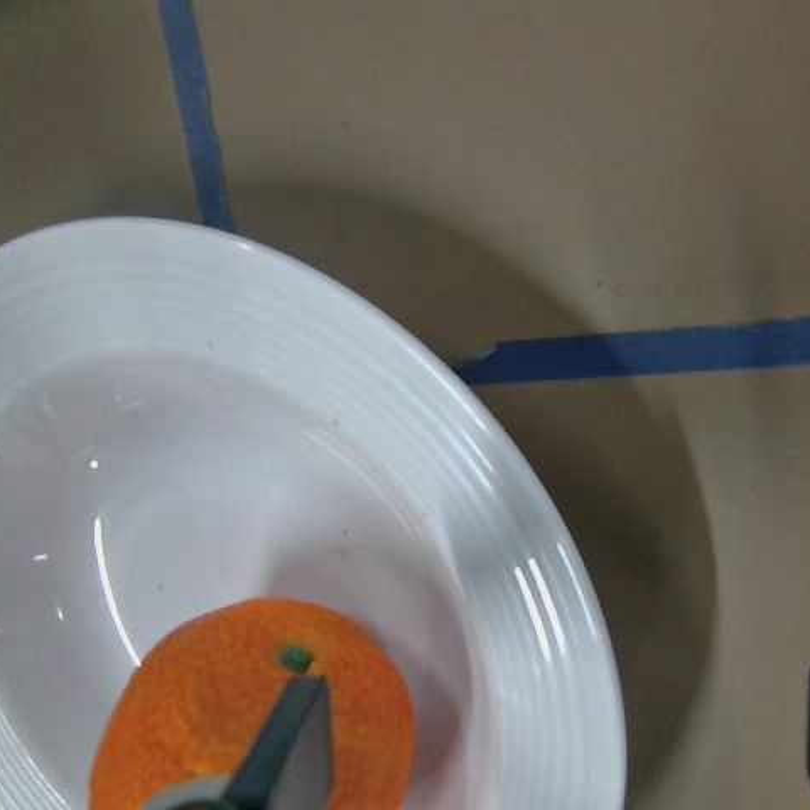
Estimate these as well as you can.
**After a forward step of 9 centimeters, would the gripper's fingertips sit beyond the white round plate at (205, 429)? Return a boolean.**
true

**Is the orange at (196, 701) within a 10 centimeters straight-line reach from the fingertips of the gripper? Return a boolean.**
true

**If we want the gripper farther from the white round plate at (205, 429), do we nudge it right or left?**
right

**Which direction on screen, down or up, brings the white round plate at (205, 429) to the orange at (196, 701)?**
down

